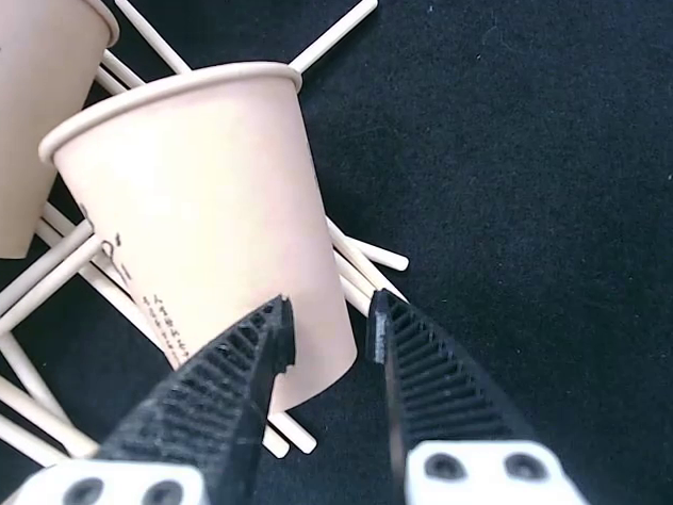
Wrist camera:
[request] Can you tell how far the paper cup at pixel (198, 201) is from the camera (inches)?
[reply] 4.8
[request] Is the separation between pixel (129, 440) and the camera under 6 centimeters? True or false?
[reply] False
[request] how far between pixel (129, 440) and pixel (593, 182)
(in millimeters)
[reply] 186
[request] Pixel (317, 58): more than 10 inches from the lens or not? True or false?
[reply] False
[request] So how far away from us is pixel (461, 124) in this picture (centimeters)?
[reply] 19.6
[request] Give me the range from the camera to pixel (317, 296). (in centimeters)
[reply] 13.6
